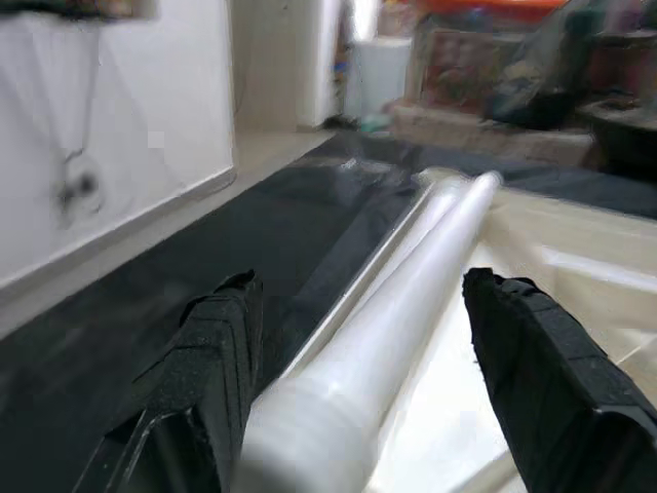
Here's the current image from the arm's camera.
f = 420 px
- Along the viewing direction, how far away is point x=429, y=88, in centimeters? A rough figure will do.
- 105 centimeters.
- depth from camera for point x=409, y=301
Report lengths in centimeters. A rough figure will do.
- 19 centimeters.
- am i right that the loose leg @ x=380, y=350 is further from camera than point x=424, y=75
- No.
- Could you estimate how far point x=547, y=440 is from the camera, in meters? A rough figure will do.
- 0.07 meters.
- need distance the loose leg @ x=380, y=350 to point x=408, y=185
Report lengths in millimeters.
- 390 millimeters.
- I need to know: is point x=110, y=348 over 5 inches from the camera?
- Yes.
